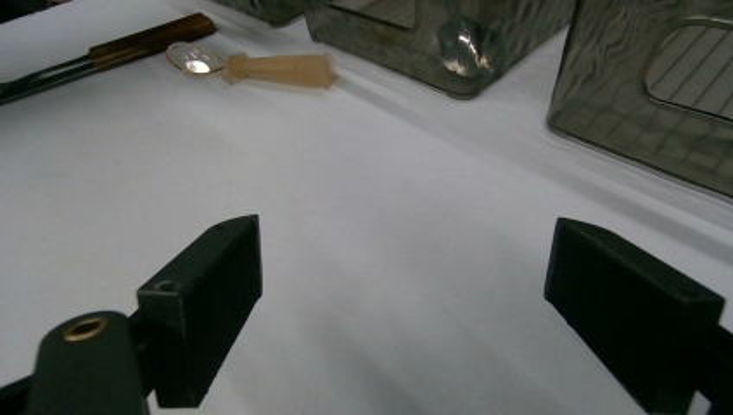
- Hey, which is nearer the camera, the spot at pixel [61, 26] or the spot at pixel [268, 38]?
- The spot at pixel [268, 38].
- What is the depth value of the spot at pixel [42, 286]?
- 165mm.
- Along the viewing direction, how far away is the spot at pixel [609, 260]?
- 71mm.
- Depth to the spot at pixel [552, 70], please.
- 220mm.
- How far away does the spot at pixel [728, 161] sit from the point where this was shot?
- 143mm.
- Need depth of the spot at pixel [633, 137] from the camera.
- 161mm.
